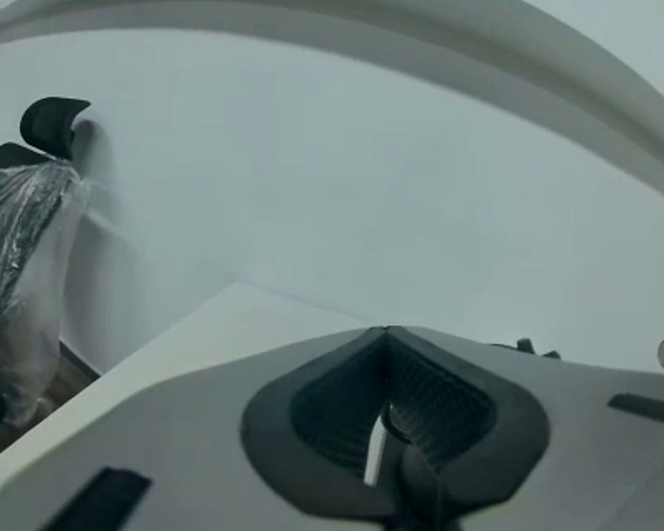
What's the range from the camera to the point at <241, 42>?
45.3 cm.
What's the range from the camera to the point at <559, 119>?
37.5 cm.
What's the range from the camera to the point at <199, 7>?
43.7 cm.
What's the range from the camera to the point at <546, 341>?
54.4 cm.
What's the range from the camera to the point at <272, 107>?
48.7 cm.
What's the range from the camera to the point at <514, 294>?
52.0 cm.
